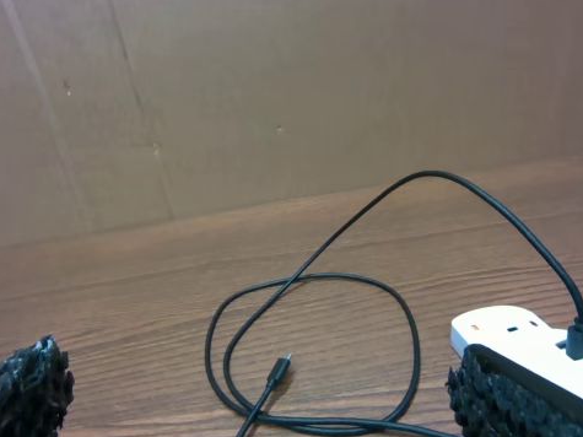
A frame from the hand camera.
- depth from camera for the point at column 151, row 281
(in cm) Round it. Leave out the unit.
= 48
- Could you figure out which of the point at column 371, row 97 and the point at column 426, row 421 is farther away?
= point at column 371, row 97
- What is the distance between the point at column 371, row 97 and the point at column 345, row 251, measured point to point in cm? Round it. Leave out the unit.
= 24
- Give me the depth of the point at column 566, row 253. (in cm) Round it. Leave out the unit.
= 42
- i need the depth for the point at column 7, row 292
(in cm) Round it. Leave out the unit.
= 51
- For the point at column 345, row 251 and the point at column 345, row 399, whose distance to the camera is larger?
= point at column 345, row 251
